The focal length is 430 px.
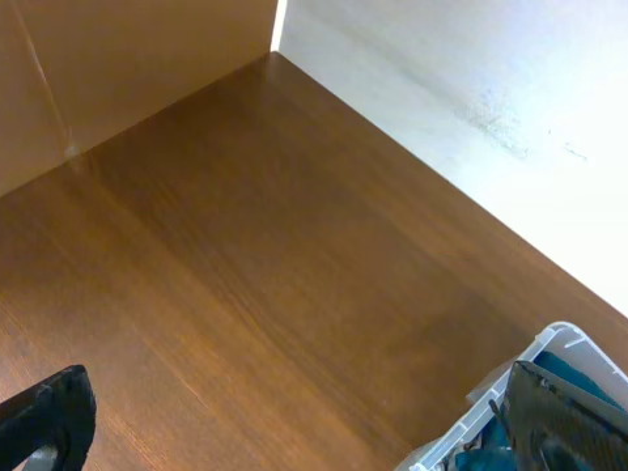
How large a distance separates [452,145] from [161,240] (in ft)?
1.541

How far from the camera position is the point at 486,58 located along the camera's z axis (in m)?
0.576

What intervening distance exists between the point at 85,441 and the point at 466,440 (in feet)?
1.310

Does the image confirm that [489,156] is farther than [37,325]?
Yes

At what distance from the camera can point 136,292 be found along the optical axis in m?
0.526

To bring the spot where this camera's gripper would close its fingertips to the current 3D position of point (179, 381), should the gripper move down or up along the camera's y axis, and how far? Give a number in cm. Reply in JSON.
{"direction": "down", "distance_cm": 13.4}

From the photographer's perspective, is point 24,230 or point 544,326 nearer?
point 24,230

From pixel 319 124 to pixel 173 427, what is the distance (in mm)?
516

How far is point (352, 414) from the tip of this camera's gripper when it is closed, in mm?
449

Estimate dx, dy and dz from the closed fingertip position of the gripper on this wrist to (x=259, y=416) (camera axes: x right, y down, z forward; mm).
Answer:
(-59, 173, 388)

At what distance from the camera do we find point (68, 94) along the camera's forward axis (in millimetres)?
534

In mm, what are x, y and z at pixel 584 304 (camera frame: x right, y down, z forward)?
(416, 106, 659)

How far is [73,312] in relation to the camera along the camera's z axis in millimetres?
498

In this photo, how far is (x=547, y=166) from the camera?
0.607 meters

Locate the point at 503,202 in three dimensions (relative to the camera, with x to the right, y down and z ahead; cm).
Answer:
(30.3, -5.4, 68.8)

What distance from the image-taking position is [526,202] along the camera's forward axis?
66.0 cm

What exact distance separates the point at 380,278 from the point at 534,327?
0.777 feet

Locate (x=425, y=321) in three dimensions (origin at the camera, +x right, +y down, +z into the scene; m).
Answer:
(0.154, 0.118, 0.588)

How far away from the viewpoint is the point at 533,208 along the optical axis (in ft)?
2.167

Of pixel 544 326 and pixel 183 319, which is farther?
pixel 544 326

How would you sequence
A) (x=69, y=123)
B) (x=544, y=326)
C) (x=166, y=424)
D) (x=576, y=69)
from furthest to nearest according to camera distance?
1. (x=544, y=326)
2. (x=69, y=123)
3. (x=576, y=69)
4. (x=166, y=424)

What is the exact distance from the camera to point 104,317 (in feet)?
1.647

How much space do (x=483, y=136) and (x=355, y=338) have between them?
0.359 meters

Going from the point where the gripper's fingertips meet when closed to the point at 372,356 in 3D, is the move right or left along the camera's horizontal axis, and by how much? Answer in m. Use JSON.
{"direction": "right", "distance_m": 0.078}

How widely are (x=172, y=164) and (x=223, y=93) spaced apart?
0.177 m

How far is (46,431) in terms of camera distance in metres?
0.077

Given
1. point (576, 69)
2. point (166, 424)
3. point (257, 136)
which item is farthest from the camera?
point (257, 136)
